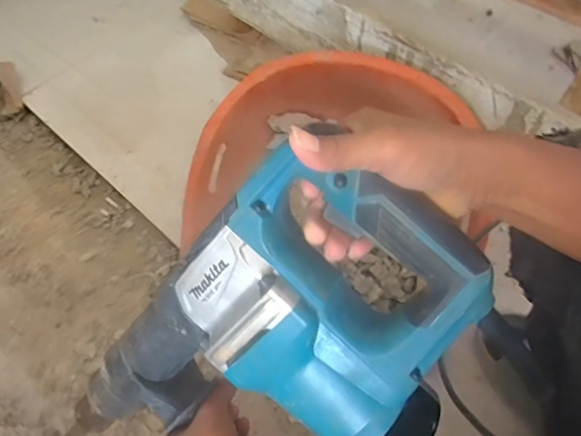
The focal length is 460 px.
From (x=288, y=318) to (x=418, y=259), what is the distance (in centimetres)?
9.5

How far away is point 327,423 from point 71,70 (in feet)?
3.040

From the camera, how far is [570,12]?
0.893 m

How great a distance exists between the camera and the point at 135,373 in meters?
0.399

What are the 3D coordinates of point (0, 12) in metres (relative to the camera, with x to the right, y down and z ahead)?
(-0.695, -0.494, 1.088)

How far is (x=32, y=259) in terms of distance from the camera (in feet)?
2.598

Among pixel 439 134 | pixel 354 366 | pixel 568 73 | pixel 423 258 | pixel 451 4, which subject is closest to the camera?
pixel 439 134

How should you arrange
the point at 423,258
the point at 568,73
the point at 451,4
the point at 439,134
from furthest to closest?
the point at 451,4 → the point at 568,73 → the point at 423,258 → the point at 439,134

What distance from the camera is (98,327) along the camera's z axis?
725 mm

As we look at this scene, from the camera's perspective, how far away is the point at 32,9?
1089 mm

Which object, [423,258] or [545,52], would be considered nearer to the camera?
[423,258]

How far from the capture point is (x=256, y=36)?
0.986 meters

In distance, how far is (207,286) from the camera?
342mm

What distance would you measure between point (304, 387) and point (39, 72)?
0.930 m

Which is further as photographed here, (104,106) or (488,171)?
(104,106)

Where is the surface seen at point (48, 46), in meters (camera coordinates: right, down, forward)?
(-0.536, -0.381, 1.011)

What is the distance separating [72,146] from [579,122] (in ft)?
2.730

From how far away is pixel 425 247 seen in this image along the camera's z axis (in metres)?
0.293

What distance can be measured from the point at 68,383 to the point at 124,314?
12.0 centimetres

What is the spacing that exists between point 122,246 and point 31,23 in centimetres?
64.4

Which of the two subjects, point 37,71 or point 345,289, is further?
point 37,71

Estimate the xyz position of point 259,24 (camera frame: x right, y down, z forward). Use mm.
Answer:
(-61, -388, 913)

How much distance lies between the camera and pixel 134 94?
3.094 feet
